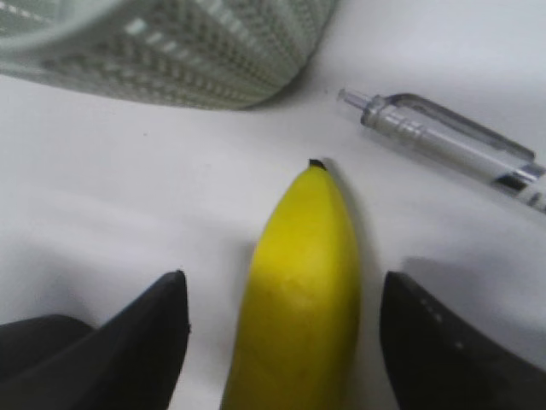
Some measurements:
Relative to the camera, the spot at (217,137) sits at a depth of 0.155m.
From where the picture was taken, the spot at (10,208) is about 0.188m away.
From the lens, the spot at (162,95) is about 0.104m away.
